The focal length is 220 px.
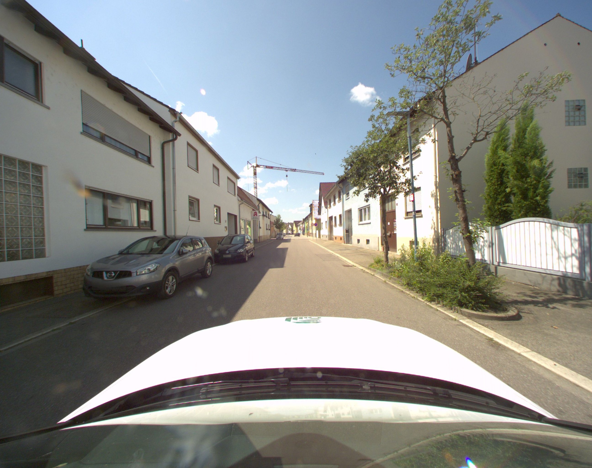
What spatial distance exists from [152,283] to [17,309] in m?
2.71

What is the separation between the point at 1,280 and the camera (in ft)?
15.1

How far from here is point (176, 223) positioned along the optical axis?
10.9 m

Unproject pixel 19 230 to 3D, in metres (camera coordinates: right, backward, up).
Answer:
(-6.43, -5.07, 0.05)

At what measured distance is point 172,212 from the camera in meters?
10.6

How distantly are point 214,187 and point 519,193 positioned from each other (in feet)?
54.2

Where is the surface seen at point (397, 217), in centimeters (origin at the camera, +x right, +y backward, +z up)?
(540, -1225, 83)

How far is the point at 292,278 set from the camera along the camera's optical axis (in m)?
7.40

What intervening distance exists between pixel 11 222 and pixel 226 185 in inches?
598

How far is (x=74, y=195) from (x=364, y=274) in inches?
358

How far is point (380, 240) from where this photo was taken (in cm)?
1469

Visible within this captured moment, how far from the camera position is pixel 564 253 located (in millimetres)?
4686

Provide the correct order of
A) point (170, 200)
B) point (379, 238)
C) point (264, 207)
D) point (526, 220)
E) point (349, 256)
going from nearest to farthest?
point (526, 220) < point (170, 200) < point (349, 256) < point (379, 238) < point (264, 207)

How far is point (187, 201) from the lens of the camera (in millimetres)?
13079

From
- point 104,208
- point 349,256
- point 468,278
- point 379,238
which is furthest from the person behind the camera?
point 379,238

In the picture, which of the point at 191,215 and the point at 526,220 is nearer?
the point at 526,220

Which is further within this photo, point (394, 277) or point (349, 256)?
point (349, 256)

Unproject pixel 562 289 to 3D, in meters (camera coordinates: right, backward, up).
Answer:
(5.55, -4.68, -1.19)

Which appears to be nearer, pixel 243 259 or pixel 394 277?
pixel 394 277

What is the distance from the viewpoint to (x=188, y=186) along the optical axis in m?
12.3

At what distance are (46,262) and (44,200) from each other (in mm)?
1532

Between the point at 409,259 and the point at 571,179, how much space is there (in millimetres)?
8278

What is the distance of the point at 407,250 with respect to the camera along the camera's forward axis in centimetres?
637
